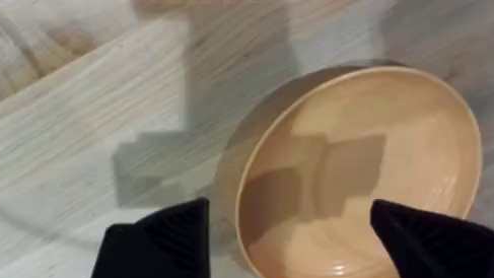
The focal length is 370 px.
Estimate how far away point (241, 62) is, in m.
0.228
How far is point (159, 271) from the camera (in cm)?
13.1
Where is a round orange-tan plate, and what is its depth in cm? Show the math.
Pixel: (374, 138)
Edges: (261, 276), (451, 88)
Size in pixels = sqrt((451 - 261)^2 + (276 - 88)^2) = 267 px
Real size: about 17.6 cm
Depth = focal length * real size / size in pixels = 370 * 17.6 / 267 = 24.4 cm
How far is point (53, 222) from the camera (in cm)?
24.8
